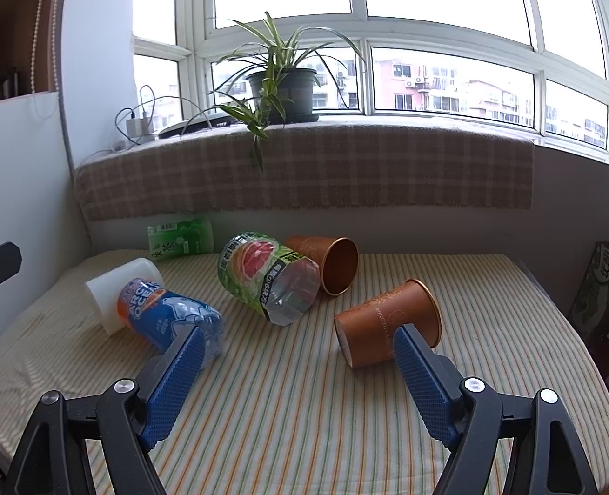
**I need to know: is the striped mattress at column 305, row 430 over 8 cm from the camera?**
Yes.

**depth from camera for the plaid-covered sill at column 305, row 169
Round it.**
43 cm.

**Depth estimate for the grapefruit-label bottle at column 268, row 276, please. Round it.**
27 cm.

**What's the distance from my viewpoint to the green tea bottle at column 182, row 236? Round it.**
44 cm.

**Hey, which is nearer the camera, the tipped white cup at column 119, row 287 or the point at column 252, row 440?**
The point at column 252, row 440.

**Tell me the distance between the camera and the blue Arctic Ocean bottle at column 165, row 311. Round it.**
24 cm.

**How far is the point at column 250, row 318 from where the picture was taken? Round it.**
32 cm.

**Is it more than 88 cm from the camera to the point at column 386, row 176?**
No.

